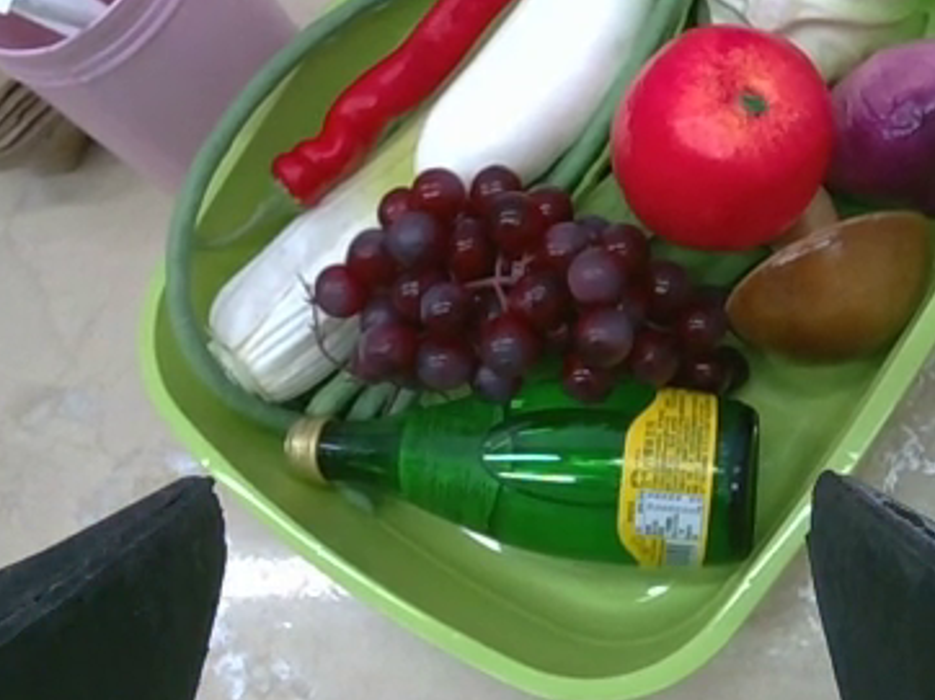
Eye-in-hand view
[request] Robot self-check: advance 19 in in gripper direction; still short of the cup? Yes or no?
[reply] No
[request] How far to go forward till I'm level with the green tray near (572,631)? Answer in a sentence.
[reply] I'd say 3.8 in.
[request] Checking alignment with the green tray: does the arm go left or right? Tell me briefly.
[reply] The green tray? right.
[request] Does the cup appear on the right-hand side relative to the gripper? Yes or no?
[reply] No
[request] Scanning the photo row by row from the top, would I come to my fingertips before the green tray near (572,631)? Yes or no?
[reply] Yes.
